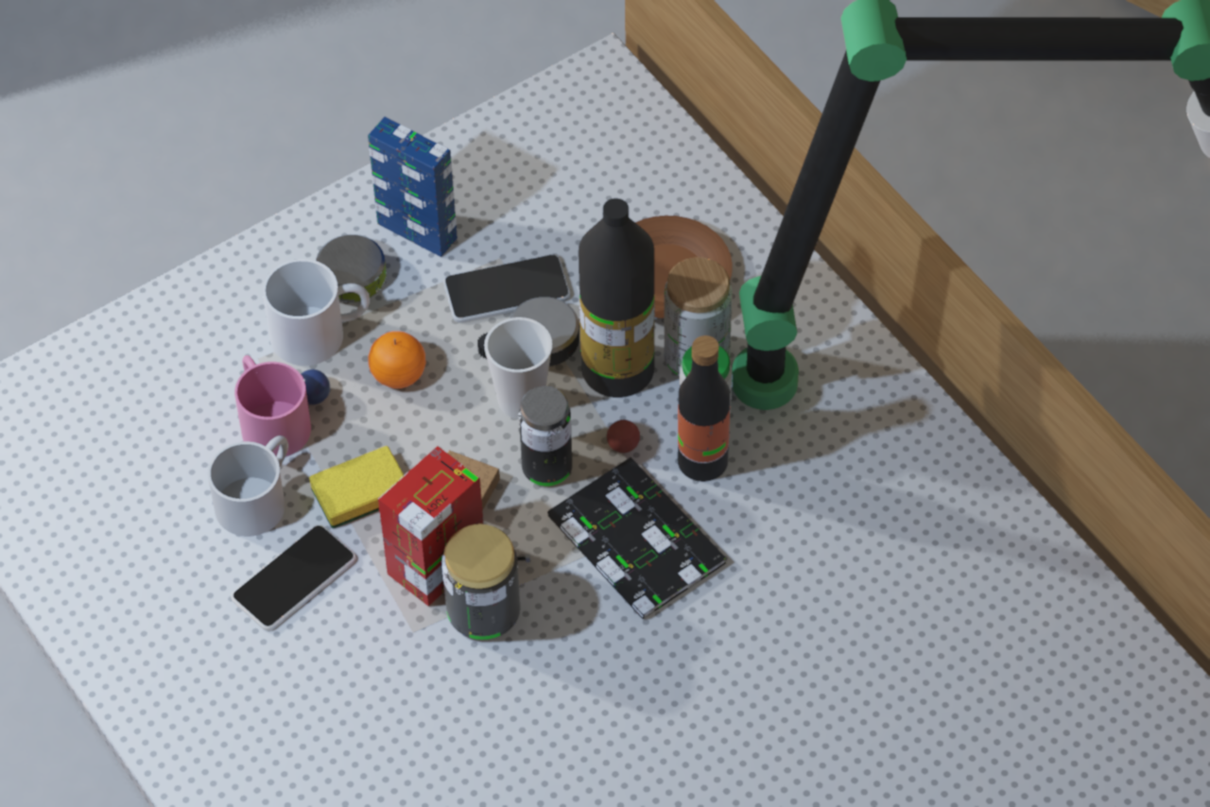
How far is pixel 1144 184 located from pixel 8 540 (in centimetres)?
198.2

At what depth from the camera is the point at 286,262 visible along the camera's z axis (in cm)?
408.5

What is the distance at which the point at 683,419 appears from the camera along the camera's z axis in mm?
3927

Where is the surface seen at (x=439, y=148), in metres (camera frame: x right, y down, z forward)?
(-0.198, -0.305, 4.081)

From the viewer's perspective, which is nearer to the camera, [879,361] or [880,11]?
[880,11]

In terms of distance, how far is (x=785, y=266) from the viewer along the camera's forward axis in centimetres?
386.8

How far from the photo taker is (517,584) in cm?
385.1

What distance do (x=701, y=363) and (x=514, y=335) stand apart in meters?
0.29

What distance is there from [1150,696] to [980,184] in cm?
148.2

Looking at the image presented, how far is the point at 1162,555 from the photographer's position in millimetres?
3867

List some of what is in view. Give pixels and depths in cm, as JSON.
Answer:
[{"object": "jar", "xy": [696, 307], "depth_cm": 397.5}, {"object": "bottle", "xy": [703, 415], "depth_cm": 390.1}]

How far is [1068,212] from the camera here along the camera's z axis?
513.5cm

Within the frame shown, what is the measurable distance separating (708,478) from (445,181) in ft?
1.59

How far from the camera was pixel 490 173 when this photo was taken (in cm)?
428.3

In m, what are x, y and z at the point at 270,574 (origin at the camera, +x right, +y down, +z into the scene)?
(-0.386, 0.197, 3.938)

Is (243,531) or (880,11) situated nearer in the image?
(880,11)

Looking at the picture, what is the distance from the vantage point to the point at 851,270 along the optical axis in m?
4.21
